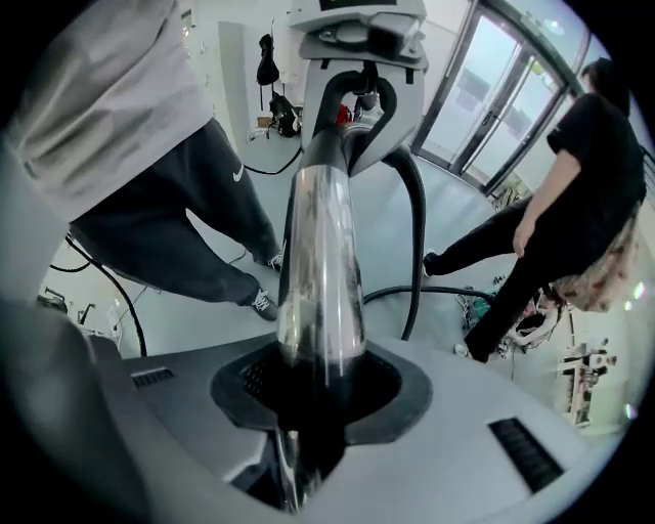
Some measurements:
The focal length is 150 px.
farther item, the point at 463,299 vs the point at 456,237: The point at 456,237
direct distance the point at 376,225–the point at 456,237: 37.5 inches
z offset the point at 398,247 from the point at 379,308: 9.0 inches
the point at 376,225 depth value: 46.4 inches
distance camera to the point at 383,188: 56.9 inches
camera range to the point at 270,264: 34.7 inches
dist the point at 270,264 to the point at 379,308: 27.5 inches
